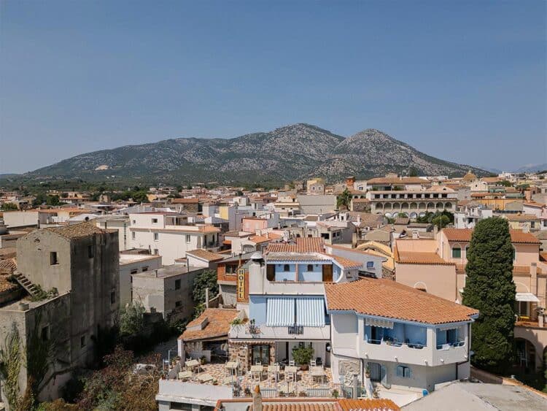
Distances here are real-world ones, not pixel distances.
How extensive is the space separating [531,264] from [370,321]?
14873 millimetres

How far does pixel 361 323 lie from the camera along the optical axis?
62.7ft

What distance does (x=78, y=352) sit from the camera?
24531 mm

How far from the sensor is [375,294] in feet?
67.3

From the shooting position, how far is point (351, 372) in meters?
19.3

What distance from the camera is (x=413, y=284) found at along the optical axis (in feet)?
91.3

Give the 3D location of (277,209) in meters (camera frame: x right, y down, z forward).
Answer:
(0.65, 0.71, 73.62)

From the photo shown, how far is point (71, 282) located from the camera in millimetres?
23828

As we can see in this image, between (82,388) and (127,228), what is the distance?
92.9ft

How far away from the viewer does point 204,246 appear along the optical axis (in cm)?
4359

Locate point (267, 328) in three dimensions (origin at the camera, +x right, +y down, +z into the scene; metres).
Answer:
(-0.30, 5.88, 21.67)

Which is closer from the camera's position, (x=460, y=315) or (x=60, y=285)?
(x=460, y=315)

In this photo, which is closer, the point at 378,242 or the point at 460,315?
the point at 460,315

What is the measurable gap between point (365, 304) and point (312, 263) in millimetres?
4169

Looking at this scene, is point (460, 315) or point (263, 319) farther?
point (263, 319)

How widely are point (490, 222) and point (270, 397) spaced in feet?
48.7

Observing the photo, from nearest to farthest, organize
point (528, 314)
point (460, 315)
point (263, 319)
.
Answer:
point (460, 315), point (263, 319), point (528, 314)

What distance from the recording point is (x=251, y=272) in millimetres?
22922

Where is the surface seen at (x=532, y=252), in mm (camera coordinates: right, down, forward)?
(16275, 2930, 28344)

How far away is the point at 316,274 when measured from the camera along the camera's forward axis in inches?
909

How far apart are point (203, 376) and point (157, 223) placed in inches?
1148

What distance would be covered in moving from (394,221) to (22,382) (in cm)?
5311

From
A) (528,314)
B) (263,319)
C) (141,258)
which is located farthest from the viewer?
(141,258)
